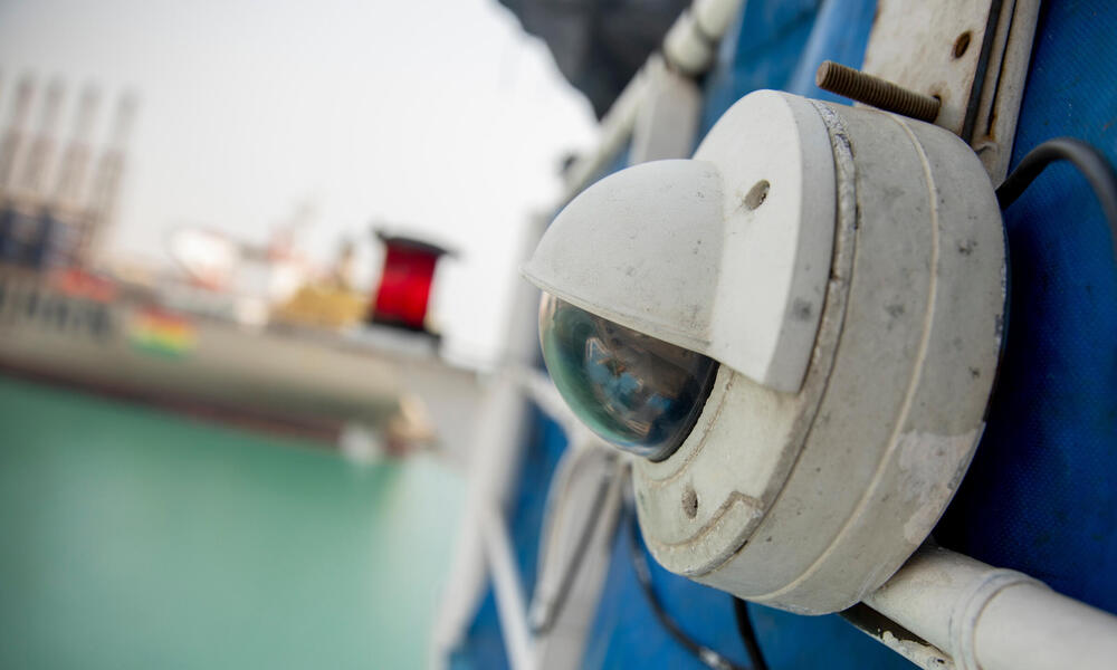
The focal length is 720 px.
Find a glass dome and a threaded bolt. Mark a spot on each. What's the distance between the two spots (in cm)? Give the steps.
Glass dome: at (624, 379), depth ≈ 24.0 cm
Threaded bolt: at (876, 92), depth ≈ 23.8 cm
Offset across the image ≈ 12.6 cm
Depth offset = 24.0 - 23.8 = 0.2 cm
Straight-line distance = sqrt(offset across the image^2 + depth offset^2) = sqrt(12.6^2 + 0.2^2) = 12.6 cm
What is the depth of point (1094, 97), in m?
0.22
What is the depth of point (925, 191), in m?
0.20
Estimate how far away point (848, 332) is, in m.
0.19
